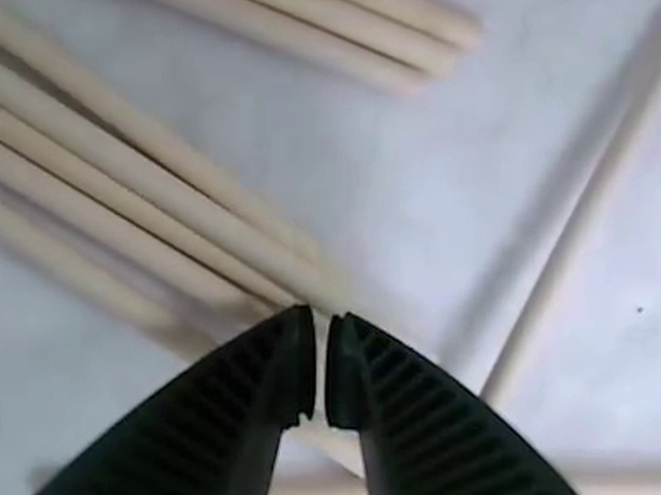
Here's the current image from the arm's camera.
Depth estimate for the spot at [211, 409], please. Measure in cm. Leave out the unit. 10.4
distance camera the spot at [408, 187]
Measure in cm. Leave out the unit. 13.5
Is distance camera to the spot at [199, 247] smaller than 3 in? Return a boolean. False
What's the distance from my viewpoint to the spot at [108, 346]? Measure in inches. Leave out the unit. 5.3
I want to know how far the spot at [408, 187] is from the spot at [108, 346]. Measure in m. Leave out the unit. 0.060
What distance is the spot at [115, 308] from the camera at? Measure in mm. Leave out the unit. 133
